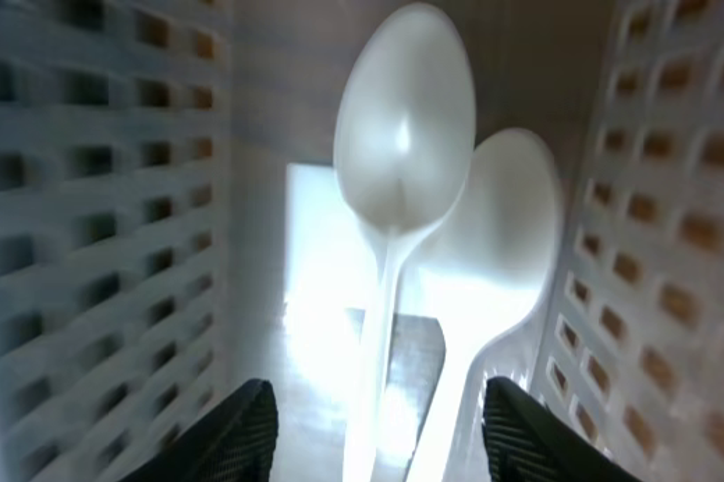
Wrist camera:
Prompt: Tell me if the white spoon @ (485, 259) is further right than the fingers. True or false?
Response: true

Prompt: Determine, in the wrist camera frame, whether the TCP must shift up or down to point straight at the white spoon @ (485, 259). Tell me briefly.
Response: In the gripper's camera frame, the direction toward the white spoon @ (485, 259) is up.

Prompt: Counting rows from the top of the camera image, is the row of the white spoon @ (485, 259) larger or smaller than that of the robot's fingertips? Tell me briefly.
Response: The row number is smaller for the white spoon @ (485, 259).

